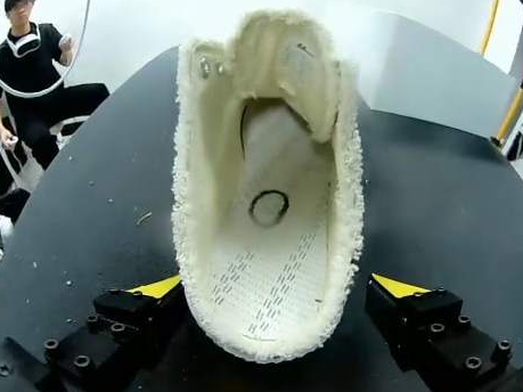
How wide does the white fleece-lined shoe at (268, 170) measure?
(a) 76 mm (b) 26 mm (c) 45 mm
a

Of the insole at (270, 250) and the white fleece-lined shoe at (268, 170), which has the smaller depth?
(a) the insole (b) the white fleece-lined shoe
a

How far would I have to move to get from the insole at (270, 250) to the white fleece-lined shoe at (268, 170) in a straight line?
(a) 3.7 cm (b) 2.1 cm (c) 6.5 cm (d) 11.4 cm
c

